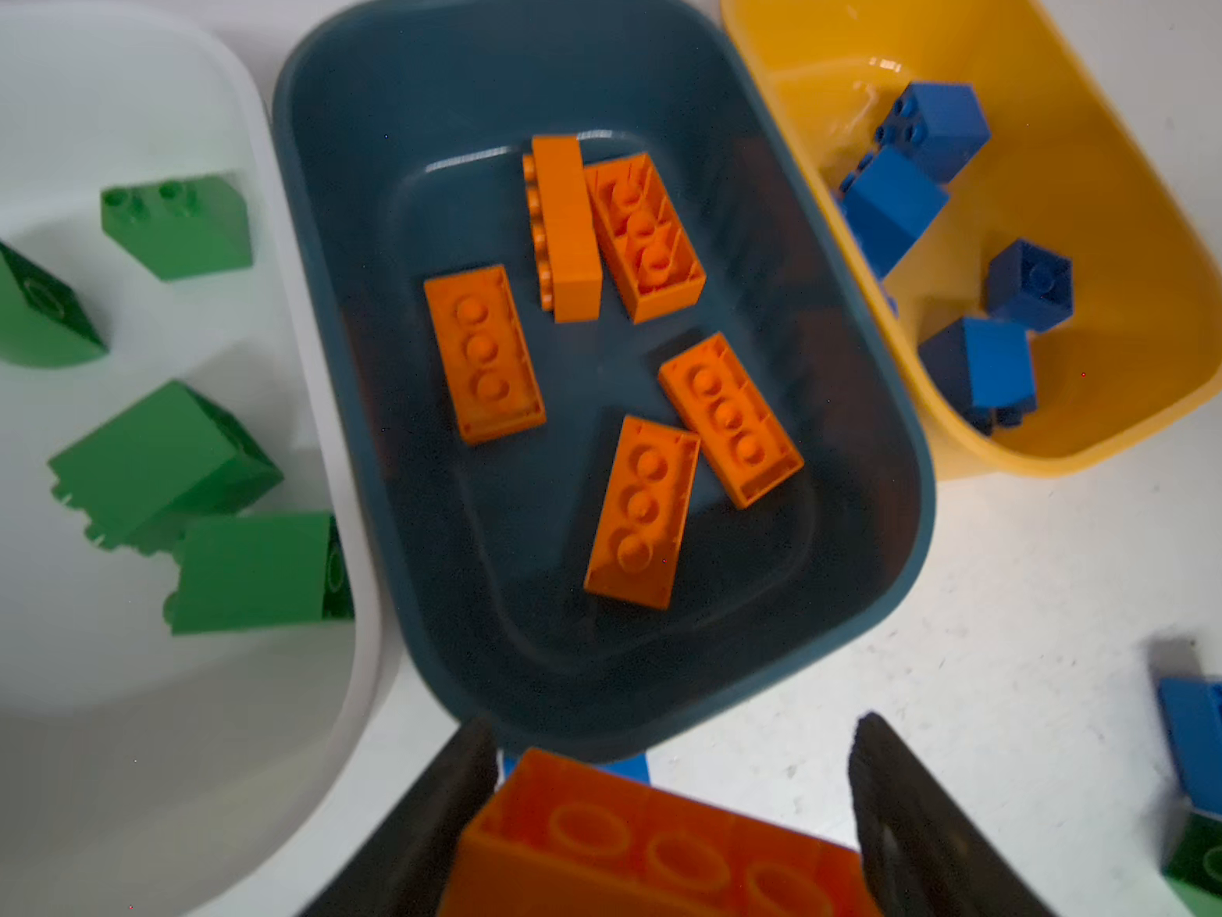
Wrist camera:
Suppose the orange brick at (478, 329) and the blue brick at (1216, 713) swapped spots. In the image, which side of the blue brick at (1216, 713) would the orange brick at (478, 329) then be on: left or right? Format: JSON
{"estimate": "right"}
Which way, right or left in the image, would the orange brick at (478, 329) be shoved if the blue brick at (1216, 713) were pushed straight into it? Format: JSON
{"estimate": "left"}
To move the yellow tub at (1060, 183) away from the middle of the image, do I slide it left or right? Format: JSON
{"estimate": "right"}
